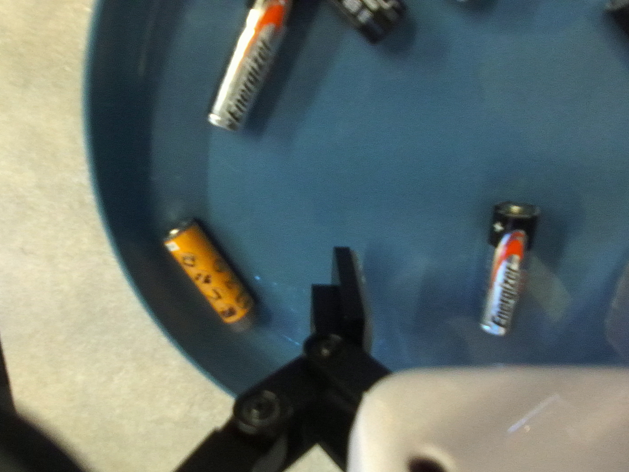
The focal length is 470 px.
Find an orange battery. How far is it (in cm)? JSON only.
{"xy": [212, 275], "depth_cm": 17.5}
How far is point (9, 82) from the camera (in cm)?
16.6
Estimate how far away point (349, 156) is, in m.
0.164
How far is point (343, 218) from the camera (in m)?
0.175
